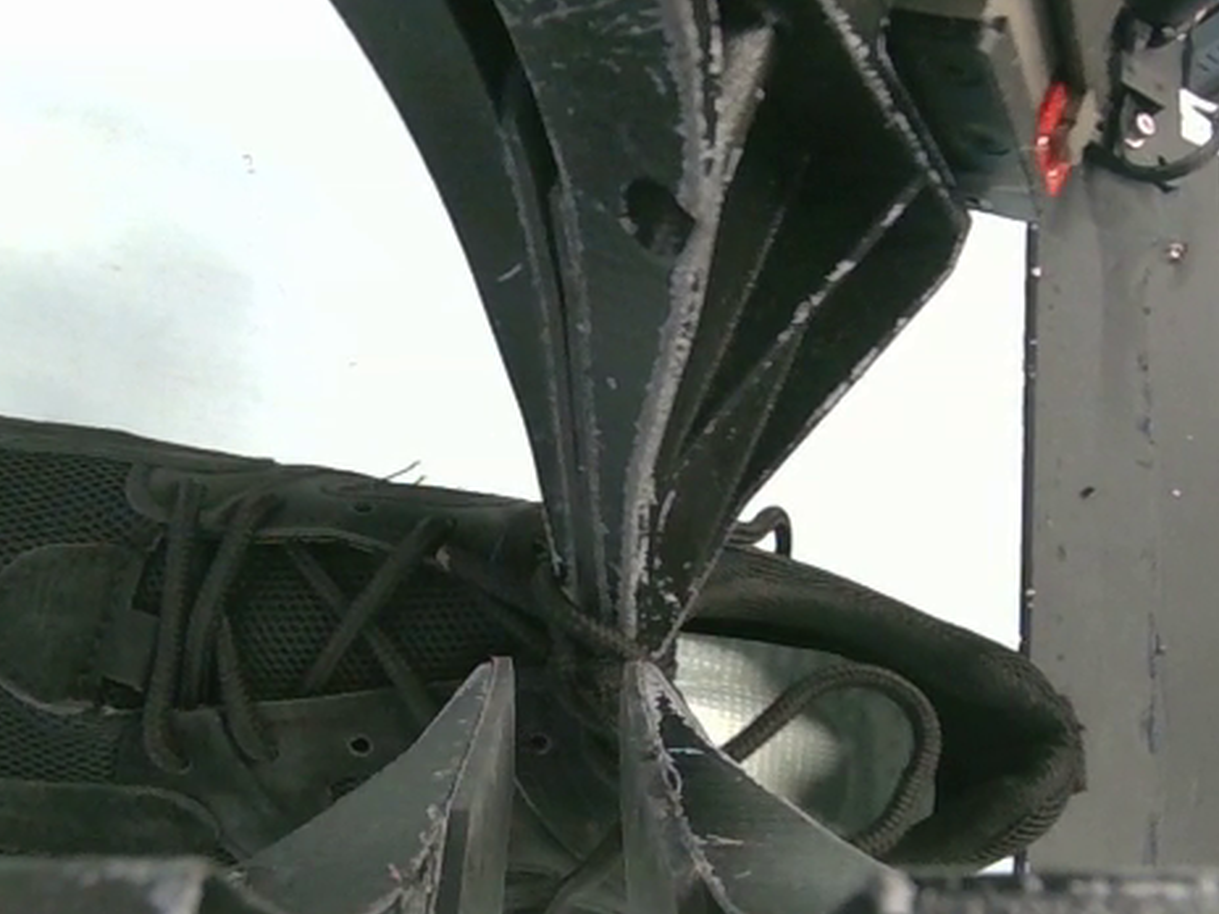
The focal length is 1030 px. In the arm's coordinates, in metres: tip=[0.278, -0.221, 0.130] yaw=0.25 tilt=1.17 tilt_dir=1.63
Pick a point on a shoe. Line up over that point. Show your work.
Shoe: at (17, 636)
Going straight down, the gripper lands at: (511, 710)
Gap right in the image ≈ -0.076 m
Gap up in the image ≈ 0.011 m
Image right, in the arm's axes = (cos(yaw), sin(yaw)) = (cos(0.25), sin(0.25)) = (0.969, 0.247)
Image up, in the arm's axes = (-sin(yaw), cos(yaw)) = (-0.247, 0.969)
Move = gap right × image right + gap up × image up = -0.076 × (0.969, 0.247) + 0.011 × (-0.247, 0.969) = (-0.076, -0.008) m
New position = tip + move = (0.278, -0.221) + (-0.076, -0.008) = (0.202, -0.229) m
Length of the move = √((-0.076)² + (-0.008)²) = 0.076 m
Lined up before the move (within 0.02 m)? 0.076 ≥ 0.02, so no
